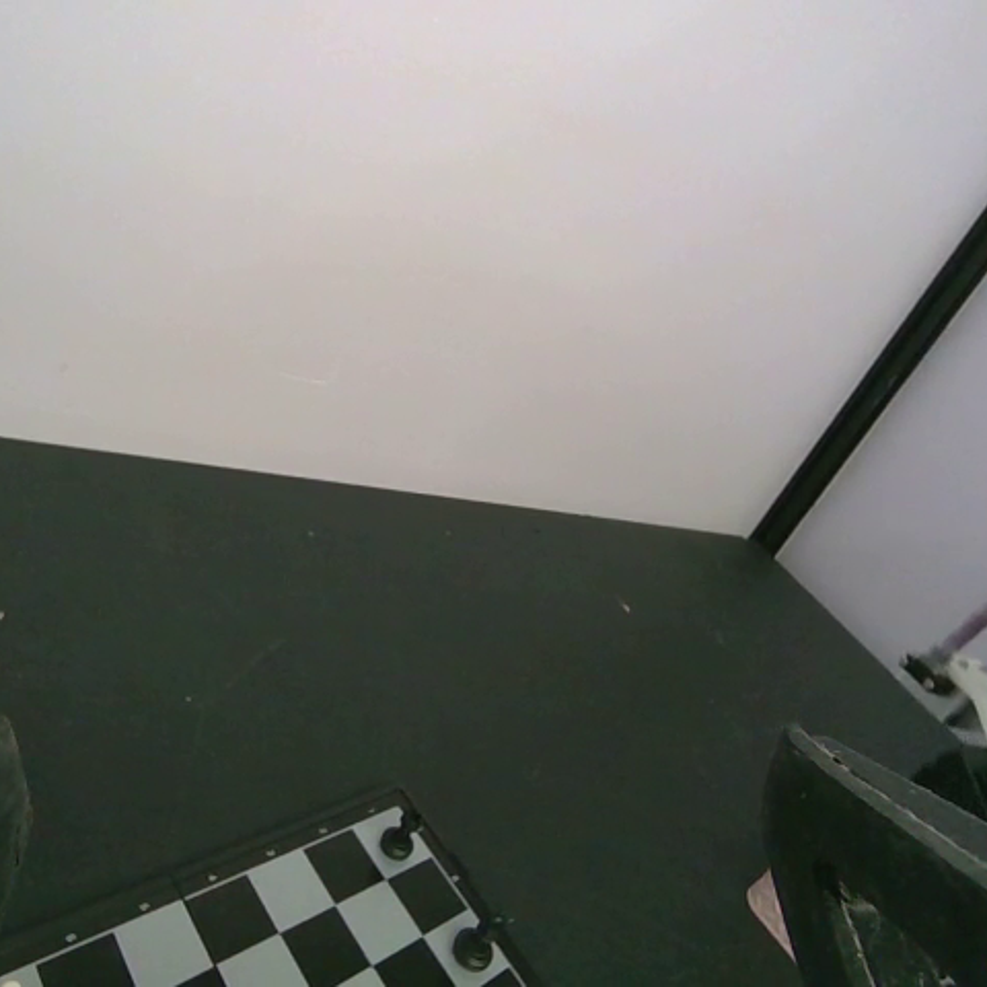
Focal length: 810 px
Question: Specify the displacement of the fingertips to the black pawn at (395,842), resolved along the gripper's left-right, up-down and forward-back axes. A rough figure will do.
Answer: Left by 1 mm; down by 263 mm; forward by 223 mm

Question: Depth of the board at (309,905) from the viewer? A rough figure will do.
Answer: 373 mm

Question: How far left or right should I steer the arm to line up with the board? A rough figure will do.
Answer: Left by 41 mm

